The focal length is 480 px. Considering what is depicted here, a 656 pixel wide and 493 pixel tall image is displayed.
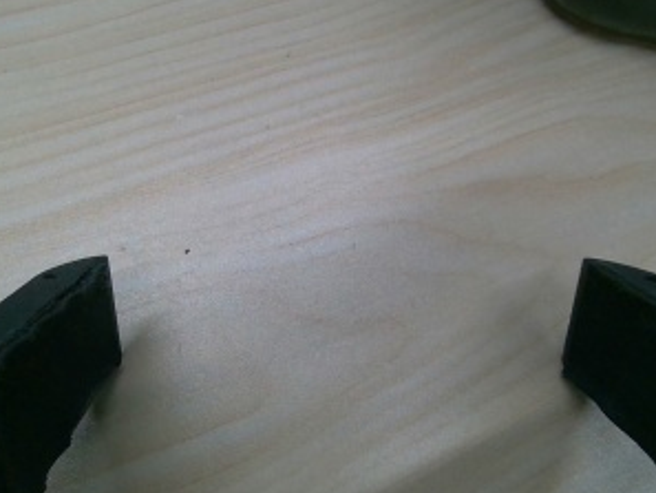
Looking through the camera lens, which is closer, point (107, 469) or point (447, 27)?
point (107, 469)

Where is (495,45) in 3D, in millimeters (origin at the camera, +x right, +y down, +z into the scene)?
(49, -59, 143)

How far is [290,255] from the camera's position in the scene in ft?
0.35

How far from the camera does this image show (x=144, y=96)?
0.420 feet

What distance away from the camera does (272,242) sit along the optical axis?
0.358ft

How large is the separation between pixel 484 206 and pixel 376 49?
58 millimetres

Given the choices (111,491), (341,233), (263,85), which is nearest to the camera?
(111,491)

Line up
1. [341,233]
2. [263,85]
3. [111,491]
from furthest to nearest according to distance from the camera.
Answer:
[263,85]
[341,233]
[111,491]

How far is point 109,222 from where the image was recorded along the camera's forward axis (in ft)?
0.36

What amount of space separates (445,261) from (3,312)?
0.09 meters

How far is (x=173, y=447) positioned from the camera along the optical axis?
3.45 inches

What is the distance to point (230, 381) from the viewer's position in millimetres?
94

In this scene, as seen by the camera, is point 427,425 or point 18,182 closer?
point 427,425

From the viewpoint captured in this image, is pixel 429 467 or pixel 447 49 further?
pixel 447 49

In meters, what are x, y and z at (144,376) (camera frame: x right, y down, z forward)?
(-0.037, 0.026, 0.094)

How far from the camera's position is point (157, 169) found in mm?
117

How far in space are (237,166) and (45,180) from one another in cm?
4.8

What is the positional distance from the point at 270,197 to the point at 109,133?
47 mm

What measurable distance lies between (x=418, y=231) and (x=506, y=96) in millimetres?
51

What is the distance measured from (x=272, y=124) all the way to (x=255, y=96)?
0.037ft

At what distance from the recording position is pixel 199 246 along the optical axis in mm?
108

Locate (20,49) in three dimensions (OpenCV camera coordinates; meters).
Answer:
(-0.090, -0.057, 0.134)

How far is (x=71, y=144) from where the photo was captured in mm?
119
